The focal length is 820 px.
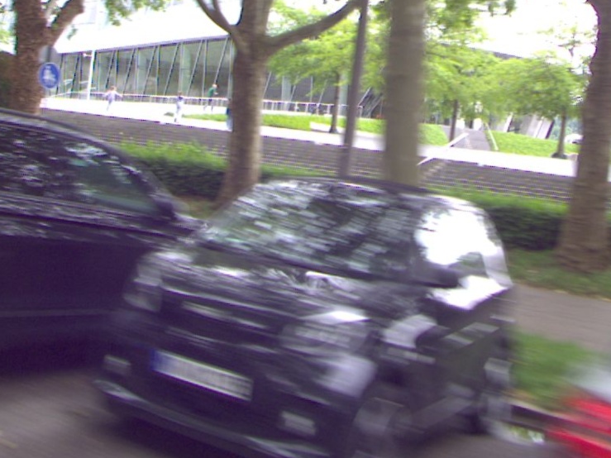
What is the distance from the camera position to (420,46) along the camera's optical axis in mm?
7331

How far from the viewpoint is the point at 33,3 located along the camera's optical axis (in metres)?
20.6

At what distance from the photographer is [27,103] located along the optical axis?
67.7 feet

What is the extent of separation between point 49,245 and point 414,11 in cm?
399

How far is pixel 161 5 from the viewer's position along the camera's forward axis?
94.9 feet

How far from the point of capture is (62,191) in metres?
5.32

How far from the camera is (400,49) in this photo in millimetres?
7334

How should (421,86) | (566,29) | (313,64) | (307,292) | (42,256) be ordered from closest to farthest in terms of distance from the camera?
1. (307,292)
2. (42,256)
3. (421,86)
4. (566,29)
5. (313,64)

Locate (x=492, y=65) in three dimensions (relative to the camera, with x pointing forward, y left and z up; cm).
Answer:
(4512, -1048, 880)

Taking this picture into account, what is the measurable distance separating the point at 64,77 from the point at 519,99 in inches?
989

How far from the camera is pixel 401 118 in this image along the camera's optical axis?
745 cm

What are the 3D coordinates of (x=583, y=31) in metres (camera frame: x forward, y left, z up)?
(41.01, -14.20, 9.73)

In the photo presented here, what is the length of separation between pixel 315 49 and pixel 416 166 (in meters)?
38.0

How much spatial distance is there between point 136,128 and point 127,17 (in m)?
6.84

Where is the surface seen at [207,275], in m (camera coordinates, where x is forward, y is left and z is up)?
(4.24, 0.50, -0.23)

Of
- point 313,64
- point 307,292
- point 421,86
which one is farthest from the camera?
point 313,64

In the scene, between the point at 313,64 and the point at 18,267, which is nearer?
the point at 18,267

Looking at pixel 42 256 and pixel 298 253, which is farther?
pixel 42 256

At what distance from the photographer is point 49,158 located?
17.0 ft

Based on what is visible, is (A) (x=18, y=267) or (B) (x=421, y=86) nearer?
(A) (x=18, y=267)

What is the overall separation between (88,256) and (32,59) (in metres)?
16.9

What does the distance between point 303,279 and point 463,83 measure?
117 ft

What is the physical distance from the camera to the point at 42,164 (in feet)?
17.0
